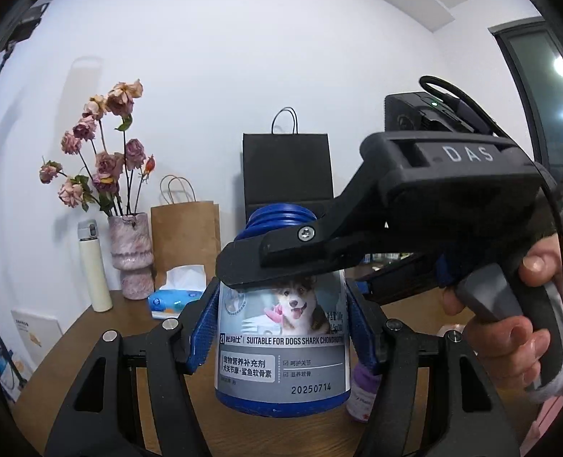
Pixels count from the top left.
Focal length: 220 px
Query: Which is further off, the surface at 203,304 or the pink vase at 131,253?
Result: I'd go with the pink vase at 131,253.
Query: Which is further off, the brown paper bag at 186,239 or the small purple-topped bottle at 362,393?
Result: I'd go with the brown paper bag.
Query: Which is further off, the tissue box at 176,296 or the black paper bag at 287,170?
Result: I'd go with the black paper bag.
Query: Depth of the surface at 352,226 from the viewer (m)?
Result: It's about 0.064m away.
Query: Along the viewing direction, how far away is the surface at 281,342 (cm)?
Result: Around 6.8cm.
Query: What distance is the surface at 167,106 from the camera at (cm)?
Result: About 56.3cm from the camera.
